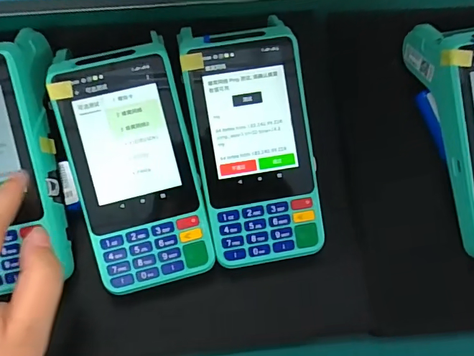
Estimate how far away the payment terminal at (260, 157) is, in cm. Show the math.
Opposite edges: (236, 31), (272, 262)
True size ≈ 15.5 cm
Apparent size = sqrt((272 - 236)^2 + (262 - 31)^2) = 234 px
Focal length ≈ 410 px
Distance from the camera = focal length * true size / apparent size = 410 * 15.5 / 234 = 27.2 cm
